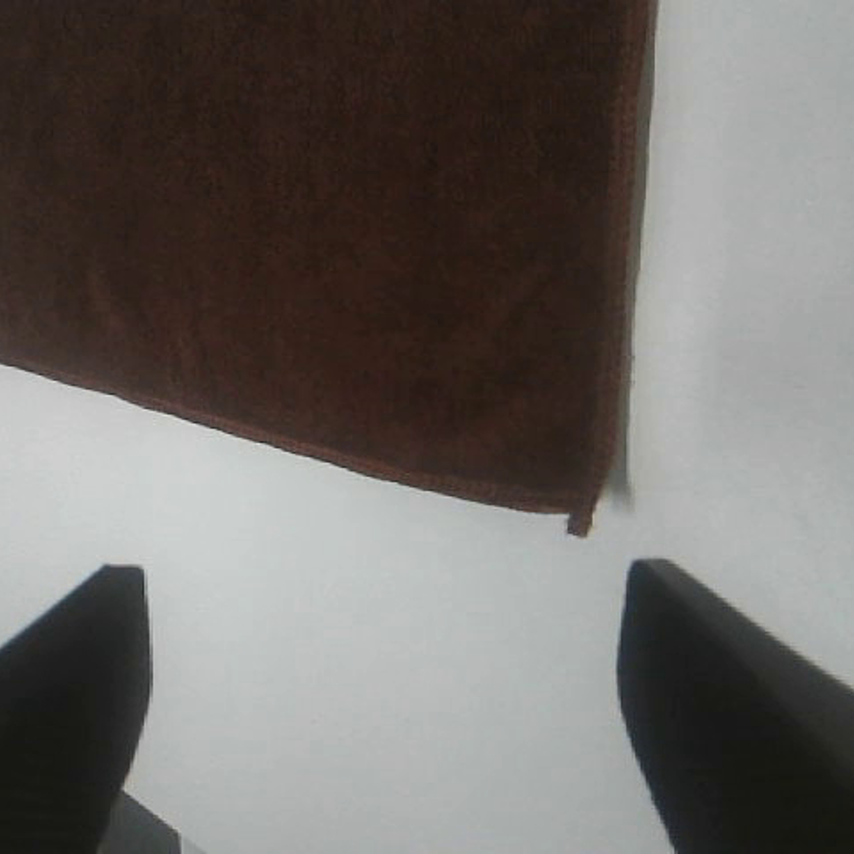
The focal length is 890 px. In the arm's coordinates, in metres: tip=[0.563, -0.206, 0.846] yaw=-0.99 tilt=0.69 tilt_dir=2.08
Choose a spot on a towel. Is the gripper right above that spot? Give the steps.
Towel: at (294, 214)
Going straight down, the gripper lands at: (666, 431)
Gap right in the picture ≈ -0.114 m
Gap up in the picture ≈ 0.038 m
Picture right, in the arm's axes = (cos(yaw), sin(yaw)) = (cos(-0.99), sin(-0.99)) = (0.549, -0.836)
Picture up, in the arm's axes = (-sin(yaw), cos(yaw)) = (0.836, 0.549)
Move = gap right × picture right + gap up × picture up = -0.114 × (0.549, -0.836) + 0.038 × (0.836, 0.549) = (-0.031, 0.116) m
New position = tip + move = (0.563, -0.206) + (-0.031, 0.116) = (0.532, -0.090) m
Distance to move = √((-0.031)² + 0.116²) = 0.120 m
Lined up (within 0.02 m)? 0.120 ≥ 0.02, so no
